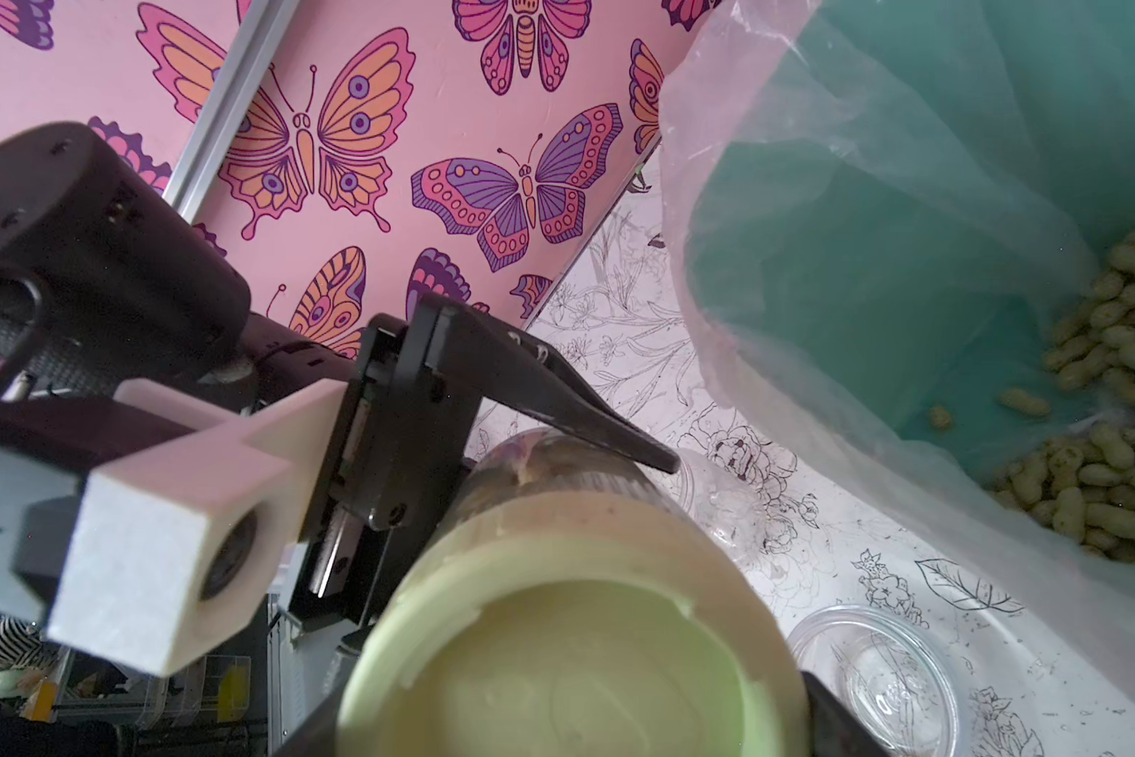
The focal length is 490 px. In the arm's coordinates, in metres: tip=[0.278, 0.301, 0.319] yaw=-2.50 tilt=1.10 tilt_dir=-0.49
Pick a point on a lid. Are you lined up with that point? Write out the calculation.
Lid: pixel (879, 663)
Going straight down, the gripper lands at: (578, 706)
Error right in the image ~ -0.005 m, after correcting for the viewing angle (in raw pixels, the point is right of the landing spot)
Error up in the image ~ 0.023 m
Image right, in the arm's axes = (cos(yaw), sin(yaw)) = (cos(-2.50), sin(-2.50)) = (-0.801, -0.598)
Image up, in the arm's axes = (-sin(yaw), cos(yaw)) = (0.598, -0.801)
Move = error right * image right + error up * image up = -0.005 * (-0.801, -0.598) + 0.023 * (0.598, -0.801) = (0.018, -0.015) m
New position = tip + move = (0.278, 0.301) + (0.018, -0.015) = (0.296, 0.286) m
Distance to move = sqrt(0.018**2 + (-0.015)**2) = 0.023 m
Lined up (within 0.02 m)? 0.023 >= 0.02, so no
